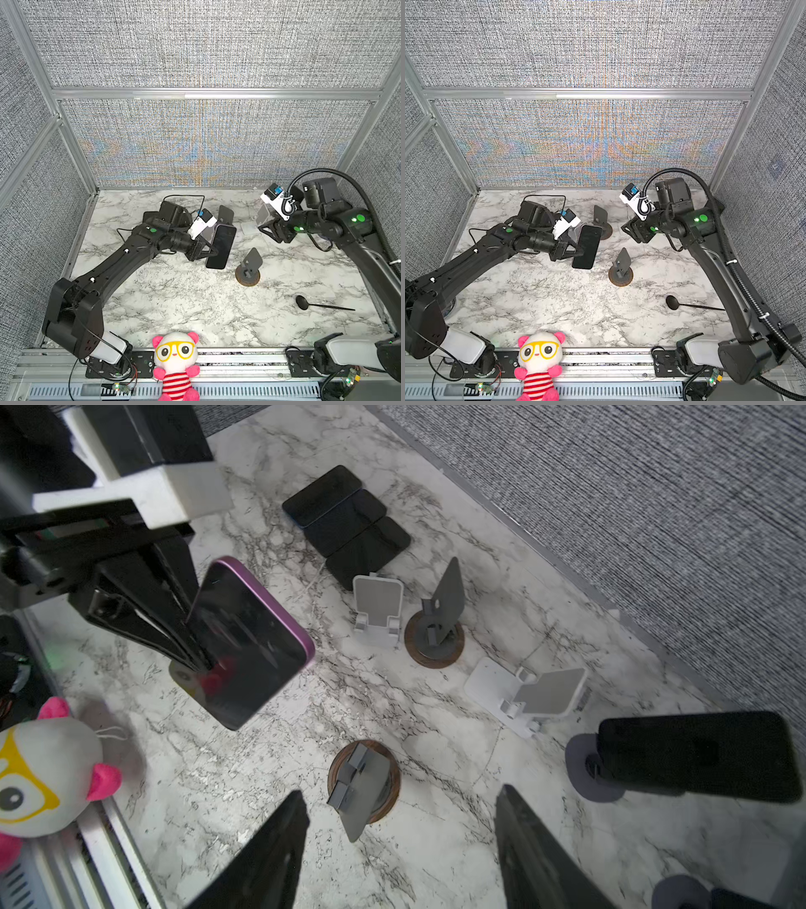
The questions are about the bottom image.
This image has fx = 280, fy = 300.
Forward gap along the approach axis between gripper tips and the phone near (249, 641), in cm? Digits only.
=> 9.0
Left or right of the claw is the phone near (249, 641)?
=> left
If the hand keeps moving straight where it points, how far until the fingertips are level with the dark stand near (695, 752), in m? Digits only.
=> 0.134
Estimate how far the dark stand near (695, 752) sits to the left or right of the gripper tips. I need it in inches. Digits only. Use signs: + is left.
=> -11.6
